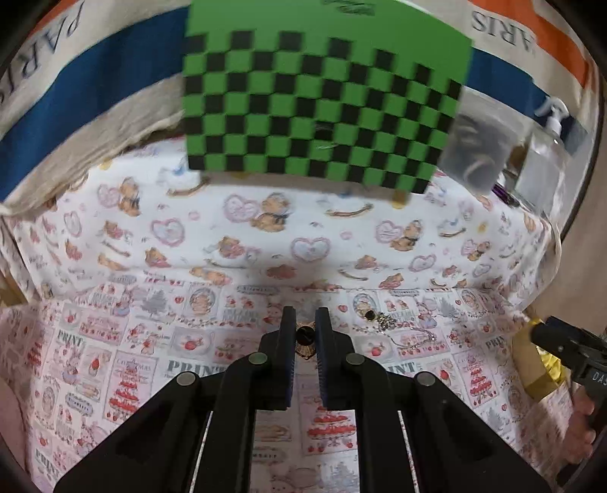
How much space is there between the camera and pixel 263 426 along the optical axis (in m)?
0.139

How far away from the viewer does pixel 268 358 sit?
0.076 meters

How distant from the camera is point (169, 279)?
0.765 ft

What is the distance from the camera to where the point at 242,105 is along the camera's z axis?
0.359 ft

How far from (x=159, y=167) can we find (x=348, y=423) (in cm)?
25.5

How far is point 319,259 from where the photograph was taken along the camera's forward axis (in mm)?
220

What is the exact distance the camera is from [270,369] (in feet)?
0.244

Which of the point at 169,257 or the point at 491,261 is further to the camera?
the point at 491,261

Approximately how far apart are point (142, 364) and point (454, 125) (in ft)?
1.285

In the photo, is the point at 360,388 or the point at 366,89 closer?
the point at 360,388

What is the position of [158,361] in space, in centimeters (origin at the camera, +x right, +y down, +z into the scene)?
(-12.5, 9.4, 15.8)

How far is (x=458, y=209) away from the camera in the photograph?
7.71 inches

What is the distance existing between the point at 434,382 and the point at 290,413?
5.31 inches

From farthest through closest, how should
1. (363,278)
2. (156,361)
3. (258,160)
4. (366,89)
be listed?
(363,278)
(156,361)
(258,160)
(366,89)

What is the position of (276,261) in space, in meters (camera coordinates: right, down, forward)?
(-0.024, 0.008, 0.218)

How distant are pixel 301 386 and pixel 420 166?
0.193 meters

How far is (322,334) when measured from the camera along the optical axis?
93 millimetres

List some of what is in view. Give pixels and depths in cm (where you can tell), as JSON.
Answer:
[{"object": "grey plastic cup", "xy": [478, 151], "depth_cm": 17.7}, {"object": "green checkered box", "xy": [323, 99], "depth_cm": 11.0}, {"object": "gold earring", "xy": [304, 337], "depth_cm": 11.2}, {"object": "silver chain", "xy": [408, 334]}, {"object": "printed cloth", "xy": [151, 341], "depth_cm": 17.2}, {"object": "clear pump bottle", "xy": [546, 159]}]
